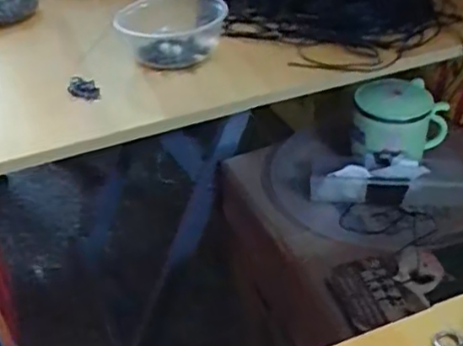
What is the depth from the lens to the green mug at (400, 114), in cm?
67.0
